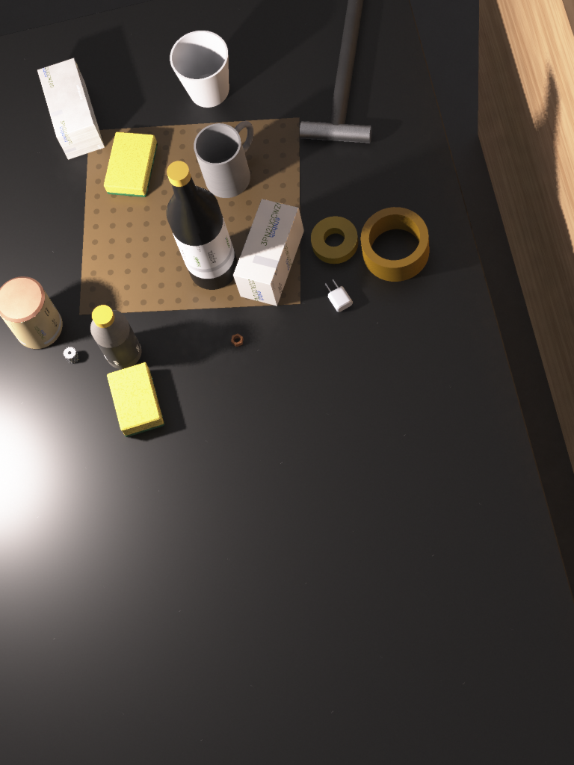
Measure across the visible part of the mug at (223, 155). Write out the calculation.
True size ≈ 11.7 cm
Edge pixels: (223, 124), (223, 197)
Size in the image = 197 − 124 = 73 px
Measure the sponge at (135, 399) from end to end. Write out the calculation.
True size ≈ 9.7 cm
Edge pixels: (127, 368), (144, 431)
Size in the image = √((144 − 127)² + (431 − 368)²) = 65 px
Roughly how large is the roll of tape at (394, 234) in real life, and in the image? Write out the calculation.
True size ≈ 11.1 cm
Edge pixels: (394, 207), (394, 281)
Size in the image = 281 − 207 = 74 px
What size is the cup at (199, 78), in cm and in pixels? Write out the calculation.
True size ≈ 11.6 cm
Edge pixels: (199, 31), (199, 104)
Size in the image = 104 − 31 = 73 px
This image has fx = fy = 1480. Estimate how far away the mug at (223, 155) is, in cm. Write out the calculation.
Distance from the camera = focal length × true size ÷ size in the image = 1480 × 11.7 ÷ 73 = 237.2 cm
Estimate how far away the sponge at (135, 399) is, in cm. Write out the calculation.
Distance from the camera = focal length × true size ÷ size in the image = 1480 × 9.7 ÷ 65 = 220.9 cm
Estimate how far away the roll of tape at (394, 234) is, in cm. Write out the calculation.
Distance from the camera = focal length × true size ÷ size in the image = 1480 × 11.1 ÷ 74 = 222.0 cm
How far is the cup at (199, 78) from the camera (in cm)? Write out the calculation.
Distance from the camera = focal length × true size ÷ size in the image = 1480 × 11.6 ÷ 73 = 235.2 cm
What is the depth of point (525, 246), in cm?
278.2
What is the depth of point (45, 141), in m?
2.389
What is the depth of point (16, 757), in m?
2.037
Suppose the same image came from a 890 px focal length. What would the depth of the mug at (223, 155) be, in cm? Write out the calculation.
Distance from the camera = focal length × true size ÷ size in the image = 890 × 11.7 ÷ 73 = 142.6 cm
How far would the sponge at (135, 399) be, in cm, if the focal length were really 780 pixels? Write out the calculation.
Distance from the camera = focal length × true size ÷ size in the image = 780 × 9.7 ÷ 65 = 116.4 cm
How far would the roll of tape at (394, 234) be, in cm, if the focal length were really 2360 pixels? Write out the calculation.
Distance from the camera = focal length × true size ÷ size in the image = 2360 × 11.1 ÷ 74 = 354.0 cm
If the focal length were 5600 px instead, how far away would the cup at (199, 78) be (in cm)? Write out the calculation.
Distance from the camera = focal length × true size ÷ size in the image = 5600 × 11.6 ÷ 73 = 889.9 cm
